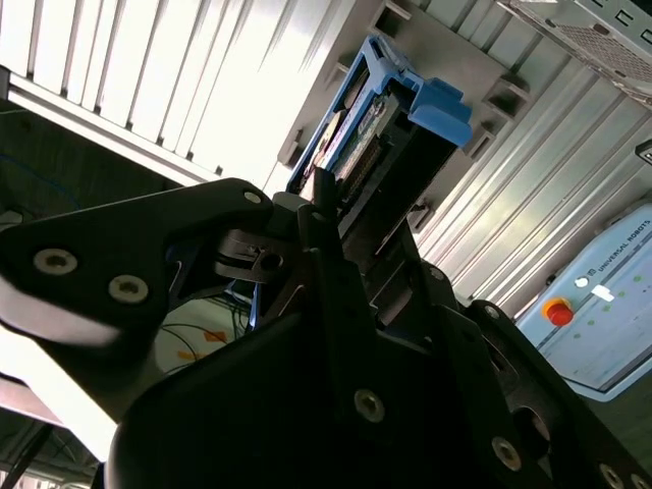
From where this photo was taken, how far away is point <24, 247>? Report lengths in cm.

roughly 6.8 cm

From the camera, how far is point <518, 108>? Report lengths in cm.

roughly 41.0 cm

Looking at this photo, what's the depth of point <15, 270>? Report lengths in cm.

roughly 6.4 cm

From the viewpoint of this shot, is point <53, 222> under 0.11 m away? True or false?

true

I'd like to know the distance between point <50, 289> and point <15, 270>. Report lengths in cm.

roughly 0.7 cm

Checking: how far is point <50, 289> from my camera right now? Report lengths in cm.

roughly 6.4 cm

